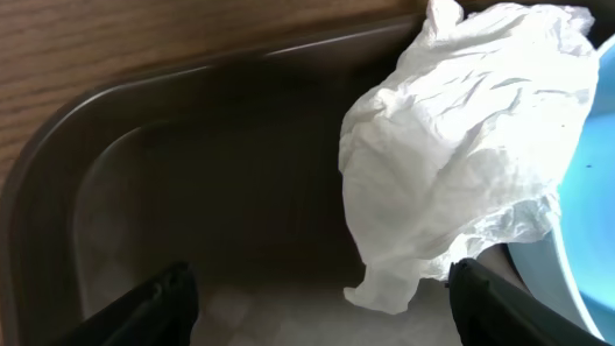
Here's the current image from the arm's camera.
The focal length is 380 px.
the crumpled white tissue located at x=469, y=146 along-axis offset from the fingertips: 1.6 centimetres
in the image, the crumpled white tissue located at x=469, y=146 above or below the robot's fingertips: Above
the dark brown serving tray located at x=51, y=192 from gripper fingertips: 9.9 centimetres
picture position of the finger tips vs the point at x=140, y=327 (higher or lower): Higher
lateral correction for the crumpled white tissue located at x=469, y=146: Right
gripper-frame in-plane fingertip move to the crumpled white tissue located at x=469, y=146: Right by 3.9 centimetres; up by 3.0 centimetres
